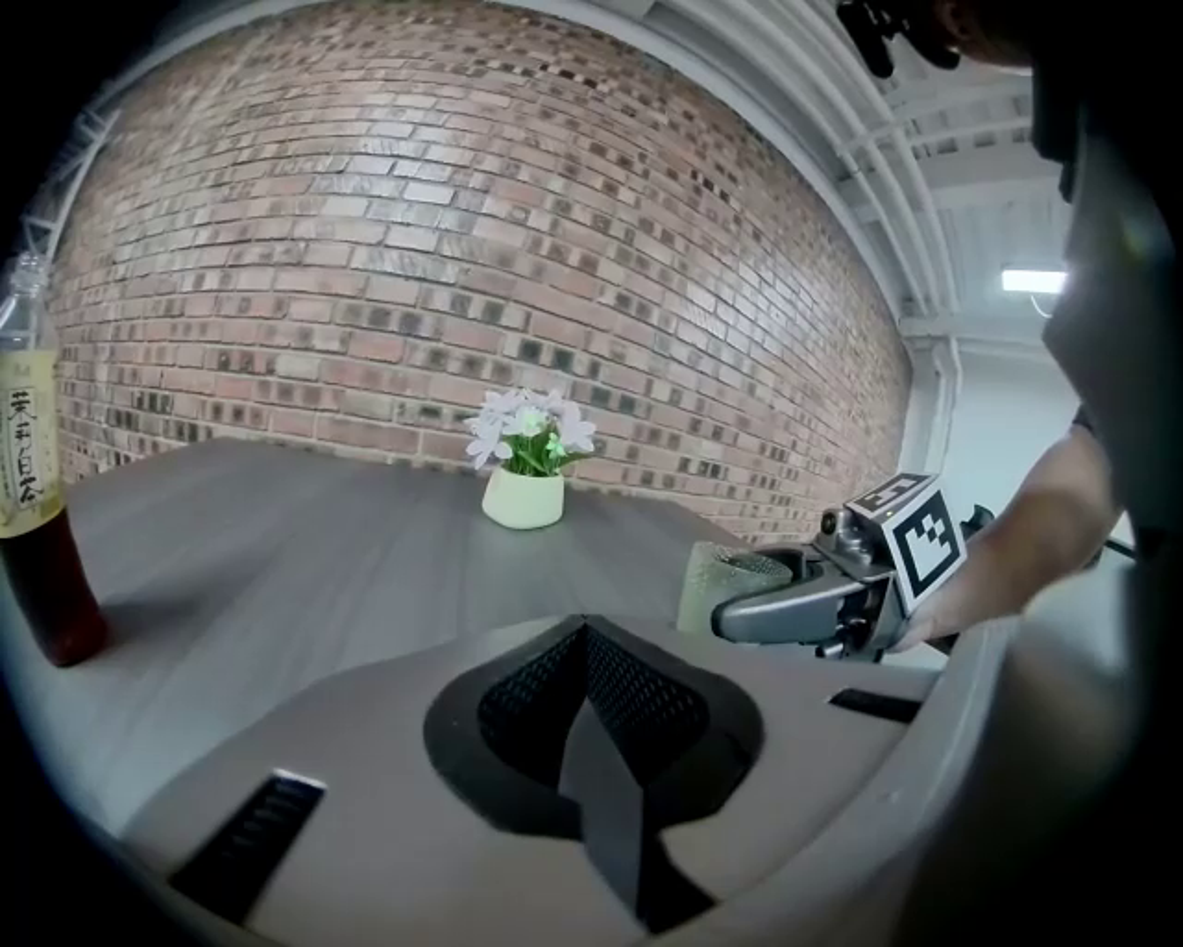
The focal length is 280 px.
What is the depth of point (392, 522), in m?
0.308
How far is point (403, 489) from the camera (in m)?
0.415
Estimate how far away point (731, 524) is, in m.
0.973
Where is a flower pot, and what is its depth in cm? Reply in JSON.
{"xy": [514, 502], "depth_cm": 38.3}
